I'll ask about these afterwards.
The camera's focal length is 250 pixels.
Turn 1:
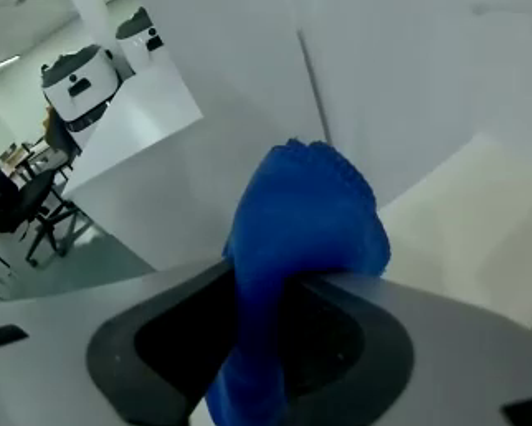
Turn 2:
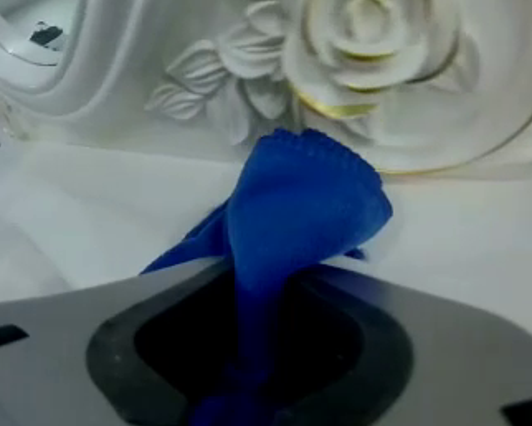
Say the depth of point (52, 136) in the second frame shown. The depth is 0.253 m.
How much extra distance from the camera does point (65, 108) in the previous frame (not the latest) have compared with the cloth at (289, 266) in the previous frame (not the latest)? Roughly 1.285 m.
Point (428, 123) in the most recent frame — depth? Looks like 0.091 m.
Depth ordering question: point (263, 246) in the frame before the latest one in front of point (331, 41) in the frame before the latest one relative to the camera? Yes
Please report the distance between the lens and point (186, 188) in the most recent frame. Its depth is about 0.177 m.
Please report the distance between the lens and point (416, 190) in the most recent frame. 0.131 m, roughly.
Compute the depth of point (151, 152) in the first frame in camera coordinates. Maybe 0.468 m.
